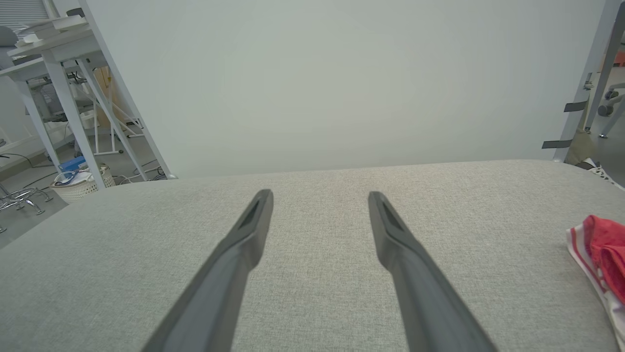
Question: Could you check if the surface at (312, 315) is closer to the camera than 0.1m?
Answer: No

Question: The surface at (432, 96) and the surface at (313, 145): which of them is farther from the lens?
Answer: The surface at (313, 145) is further.

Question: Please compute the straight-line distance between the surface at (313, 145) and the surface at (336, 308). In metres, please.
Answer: About 0.517m, straight-line.

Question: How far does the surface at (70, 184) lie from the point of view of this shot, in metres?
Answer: It's roughly 1.261m from the lens.

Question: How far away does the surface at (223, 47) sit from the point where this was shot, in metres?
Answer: Looks like 0.594m.

